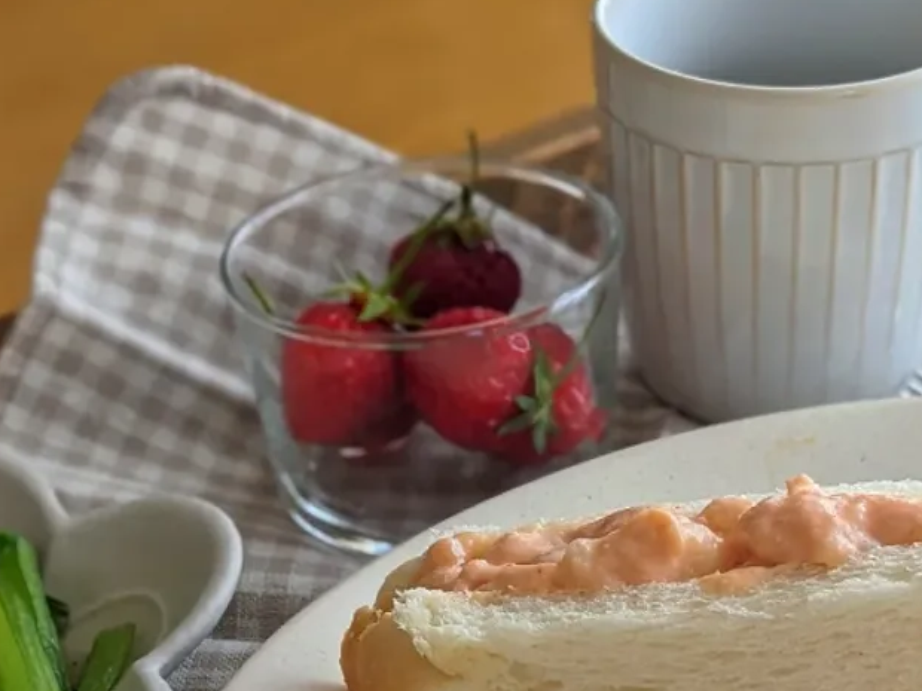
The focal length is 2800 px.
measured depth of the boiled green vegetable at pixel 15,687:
495 mm
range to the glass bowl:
532 mm
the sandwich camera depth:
440 mm
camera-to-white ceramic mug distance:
528 mm
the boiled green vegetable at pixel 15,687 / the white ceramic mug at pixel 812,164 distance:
177 mm
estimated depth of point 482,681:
450 mm
